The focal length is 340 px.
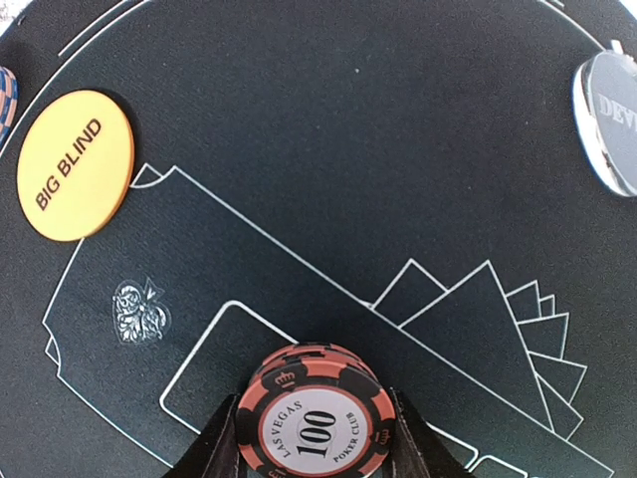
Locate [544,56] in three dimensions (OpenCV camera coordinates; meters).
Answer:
(0.088, -0.067, 0.095)

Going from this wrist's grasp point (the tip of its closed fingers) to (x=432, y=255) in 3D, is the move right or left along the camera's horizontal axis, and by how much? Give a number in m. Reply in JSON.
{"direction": "right", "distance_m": 0.034}

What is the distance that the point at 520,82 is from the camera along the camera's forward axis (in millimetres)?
95

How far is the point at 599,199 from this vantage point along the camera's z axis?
9.6 centimetres

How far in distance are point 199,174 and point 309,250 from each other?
3.8 centimetres

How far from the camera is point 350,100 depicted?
0.09 m

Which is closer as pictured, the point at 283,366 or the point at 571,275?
the point at 283,366

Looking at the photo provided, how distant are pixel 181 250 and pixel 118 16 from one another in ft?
0.29

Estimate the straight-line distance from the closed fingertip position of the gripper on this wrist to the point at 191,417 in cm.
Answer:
3.9

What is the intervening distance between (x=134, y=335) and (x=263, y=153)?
67 millimetres

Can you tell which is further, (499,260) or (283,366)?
(499,260)

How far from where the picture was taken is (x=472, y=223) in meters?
0.10

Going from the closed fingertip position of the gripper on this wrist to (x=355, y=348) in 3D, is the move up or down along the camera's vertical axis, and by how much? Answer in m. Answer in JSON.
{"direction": "up", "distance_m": 0.020}

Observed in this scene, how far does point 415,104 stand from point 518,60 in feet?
0.16

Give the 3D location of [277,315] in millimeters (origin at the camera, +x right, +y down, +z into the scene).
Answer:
(-9, 22, 94)

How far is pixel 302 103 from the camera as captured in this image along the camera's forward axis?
93mm

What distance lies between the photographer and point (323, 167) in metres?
0.09

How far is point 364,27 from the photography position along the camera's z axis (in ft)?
0.31

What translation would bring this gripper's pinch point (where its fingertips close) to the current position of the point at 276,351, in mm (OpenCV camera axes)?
(-11, -19, 1)

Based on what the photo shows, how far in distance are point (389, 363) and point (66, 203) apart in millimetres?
111

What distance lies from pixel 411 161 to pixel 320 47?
0.04 m

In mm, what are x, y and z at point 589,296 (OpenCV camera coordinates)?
(104, 22, 97)

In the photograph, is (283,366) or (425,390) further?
(425,390)

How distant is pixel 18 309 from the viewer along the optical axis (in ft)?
0.30

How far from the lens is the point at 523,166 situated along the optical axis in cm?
9.5
